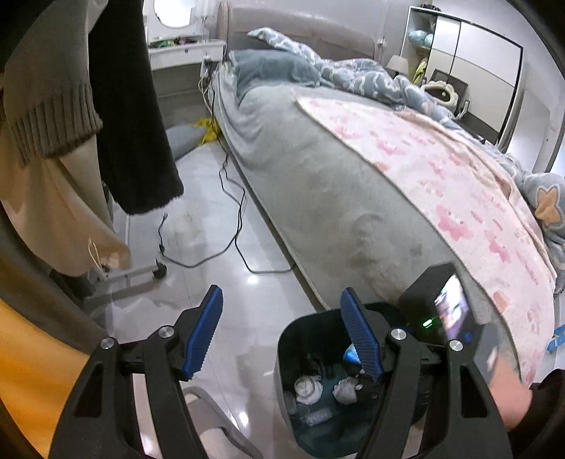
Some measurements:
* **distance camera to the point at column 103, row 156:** 286 mm
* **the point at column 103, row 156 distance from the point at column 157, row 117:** 128 mm
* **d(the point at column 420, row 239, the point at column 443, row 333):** 178 mm
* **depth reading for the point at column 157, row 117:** 302 mm
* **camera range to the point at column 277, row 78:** 793 mm
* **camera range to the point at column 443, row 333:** 107 mm
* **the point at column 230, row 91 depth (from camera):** 862 mm
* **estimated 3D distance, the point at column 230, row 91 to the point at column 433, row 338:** 1123 mm
